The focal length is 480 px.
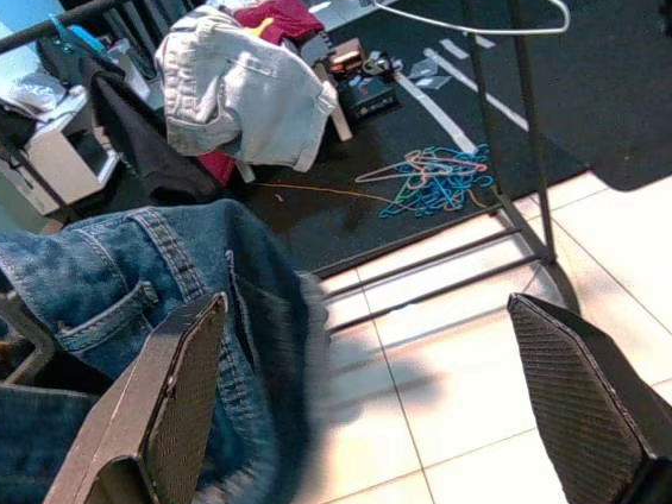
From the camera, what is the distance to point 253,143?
69.5 centimetres

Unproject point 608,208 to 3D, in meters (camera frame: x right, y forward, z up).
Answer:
(0.632, 1.128, 0.101)

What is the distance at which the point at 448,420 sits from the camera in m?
0.943

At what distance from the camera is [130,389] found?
7.6 centimetres

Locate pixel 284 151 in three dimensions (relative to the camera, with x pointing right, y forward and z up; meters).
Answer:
(-0.077, 0.716, 0.150)

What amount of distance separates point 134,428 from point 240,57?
2.153 feet

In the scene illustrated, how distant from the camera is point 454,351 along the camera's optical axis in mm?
1041

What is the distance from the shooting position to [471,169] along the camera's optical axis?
1.308 m

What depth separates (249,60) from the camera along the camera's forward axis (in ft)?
2.125

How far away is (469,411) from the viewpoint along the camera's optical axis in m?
0.941

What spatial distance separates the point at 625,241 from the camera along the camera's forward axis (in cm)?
105.8

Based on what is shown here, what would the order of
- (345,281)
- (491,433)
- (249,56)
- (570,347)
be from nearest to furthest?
(570,347)
(249,56)
(491,433)
(345,281)

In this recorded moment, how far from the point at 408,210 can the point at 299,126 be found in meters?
0.667

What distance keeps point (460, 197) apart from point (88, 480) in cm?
126.0

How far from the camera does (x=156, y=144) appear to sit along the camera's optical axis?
0.684 meters

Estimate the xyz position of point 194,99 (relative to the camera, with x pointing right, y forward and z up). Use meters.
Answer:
(-0.197, 0.661, 0.212)

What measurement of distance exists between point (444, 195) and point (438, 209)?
53 millimetres

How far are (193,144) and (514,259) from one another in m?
0.776

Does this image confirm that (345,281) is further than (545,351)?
Yes

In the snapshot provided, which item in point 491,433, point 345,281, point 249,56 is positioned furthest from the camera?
point 345,281

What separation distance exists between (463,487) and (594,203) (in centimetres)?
72.2

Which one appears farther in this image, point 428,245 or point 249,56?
point 428,245

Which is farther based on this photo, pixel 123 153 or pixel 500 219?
pixel 500 219
